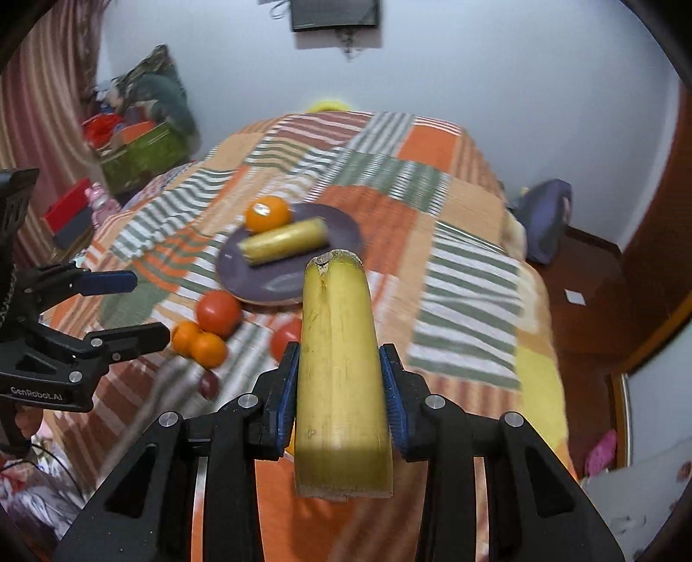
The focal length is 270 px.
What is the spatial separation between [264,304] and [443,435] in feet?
0.776

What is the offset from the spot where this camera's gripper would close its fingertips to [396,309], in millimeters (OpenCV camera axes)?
(57, -14, 133)

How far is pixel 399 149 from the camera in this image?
0.496m

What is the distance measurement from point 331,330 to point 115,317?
13.71 inches

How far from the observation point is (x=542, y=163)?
101.2cm

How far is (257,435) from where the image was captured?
6.7cm

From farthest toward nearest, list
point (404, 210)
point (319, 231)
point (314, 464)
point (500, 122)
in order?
point (500, 122), point (404, 210), point (319, 231), point (314, 464)

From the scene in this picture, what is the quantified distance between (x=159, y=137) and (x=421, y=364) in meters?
1.741

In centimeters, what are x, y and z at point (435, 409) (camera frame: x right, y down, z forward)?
(3.0, 3.8, 7.2)

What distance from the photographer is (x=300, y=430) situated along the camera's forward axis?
8.1 cm

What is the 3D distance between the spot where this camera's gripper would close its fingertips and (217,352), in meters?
0.156

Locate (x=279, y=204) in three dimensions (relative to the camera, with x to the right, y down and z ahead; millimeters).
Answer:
(-79, -109, 339)

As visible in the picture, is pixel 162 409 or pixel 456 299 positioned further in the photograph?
pixel 456 299

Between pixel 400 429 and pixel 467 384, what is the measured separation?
187 mm

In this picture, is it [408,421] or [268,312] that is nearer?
[408,421]

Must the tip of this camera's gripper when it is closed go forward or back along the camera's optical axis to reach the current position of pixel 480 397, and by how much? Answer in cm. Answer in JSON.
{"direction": "forward", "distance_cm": 7.9}

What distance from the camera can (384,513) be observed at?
0.152 meters

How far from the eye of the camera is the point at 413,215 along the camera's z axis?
413 millimetres

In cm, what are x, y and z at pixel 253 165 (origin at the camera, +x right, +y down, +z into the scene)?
(-17.5, -25.0, 49.2)

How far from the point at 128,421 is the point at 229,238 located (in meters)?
0.276

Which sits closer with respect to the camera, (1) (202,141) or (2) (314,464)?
(2) (314,464)

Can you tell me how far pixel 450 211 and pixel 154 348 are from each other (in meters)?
0.447

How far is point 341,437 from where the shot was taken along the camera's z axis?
0.075 metres

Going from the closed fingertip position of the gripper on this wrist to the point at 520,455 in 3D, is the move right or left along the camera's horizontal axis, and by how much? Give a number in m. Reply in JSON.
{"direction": "right", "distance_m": 0.048}

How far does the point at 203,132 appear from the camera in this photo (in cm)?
133.3

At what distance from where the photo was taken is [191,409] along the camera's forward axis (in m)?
0.198

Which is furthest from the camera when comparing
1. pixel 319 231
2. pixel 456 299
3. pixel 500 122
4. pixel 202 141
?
pixel 202 141
